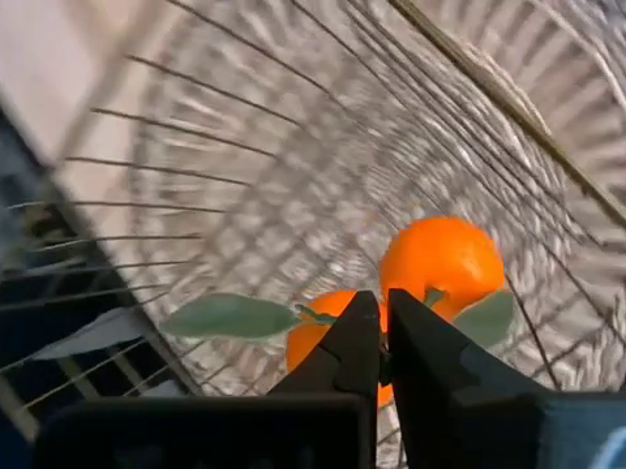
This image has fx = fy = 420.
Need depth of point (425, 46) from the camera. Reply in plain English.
Roughly 24.8 centimeters from the viewpoint.

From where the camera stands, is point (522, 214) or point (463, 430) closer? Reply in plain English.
Point (463, 430) is nearer.

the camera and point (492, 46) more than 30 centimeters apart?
Nope

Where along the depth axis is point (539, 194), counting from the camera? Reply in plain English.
I'd estimate 23.6 centimeters.

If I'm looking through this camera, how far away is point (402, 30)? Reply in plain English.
Looks like 25.1 centimeters.

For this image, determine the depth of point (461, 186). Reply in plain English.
It's roughly 25.3 centimeters from the lens.

